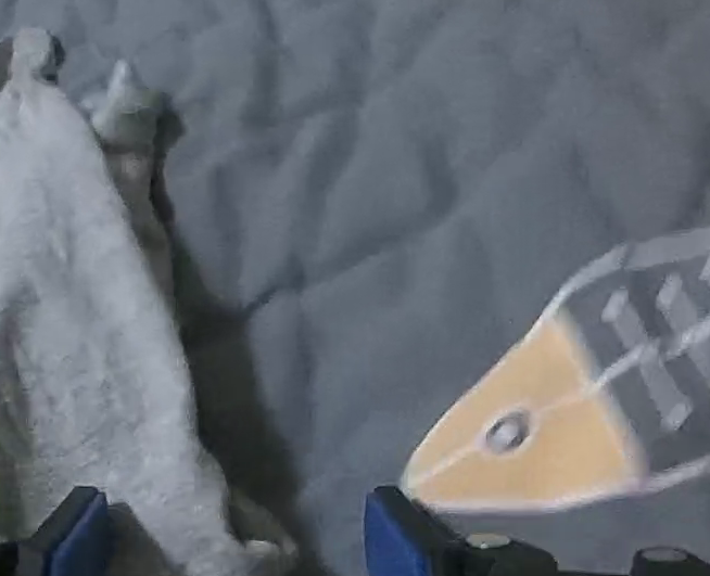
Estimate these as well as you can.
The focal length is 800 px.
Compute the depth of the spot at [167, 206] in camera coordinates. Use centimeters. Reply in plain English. The spot at [167, 206] is at a depth of 24.7 centimeters.
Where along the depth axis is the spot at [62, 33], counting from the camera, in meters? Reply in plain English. Measured from the camera, the spot at [62, 33] is 0.362 meters away.
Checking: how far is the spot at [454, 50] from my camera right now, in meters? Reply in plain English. The range from the camera to the spot at [454, 50] is 0.256 meters.
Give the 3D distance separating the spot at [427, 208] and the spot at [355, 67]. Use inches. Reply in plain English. From the spot at [427, 208] to the spot at [355, 67] it is 3.1 inches.
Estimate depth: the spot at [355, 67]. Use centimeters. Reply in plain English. The spot at [355, 67] appears at a camera distance of 26.7 centimeters.
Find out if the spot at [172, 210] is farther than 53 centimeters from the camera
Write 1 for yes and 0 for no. 0
